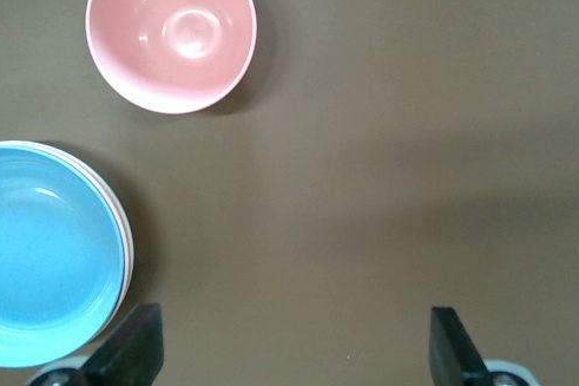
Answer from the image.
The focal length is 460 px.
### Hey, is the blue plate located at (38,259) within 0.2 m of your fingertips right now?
Nope.

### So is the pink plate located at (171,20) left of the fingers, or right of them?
left

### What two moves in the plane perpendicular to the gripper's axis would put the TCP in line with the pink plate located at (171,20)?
The alignment correction needed for the pink plate located at (171,20) in the gripper's frame is 12.6 cm to the left and 14.6 cm up.

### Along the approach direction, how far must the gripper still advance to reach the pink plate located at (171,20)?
Still 25.2 cm.

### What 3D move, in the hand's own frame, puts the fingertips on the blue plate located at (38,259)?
It's 26.4 cm to the left, 7.2 cm down and 26.1 cm forward.

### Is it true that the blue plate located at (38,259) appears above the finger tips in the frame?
Yep.

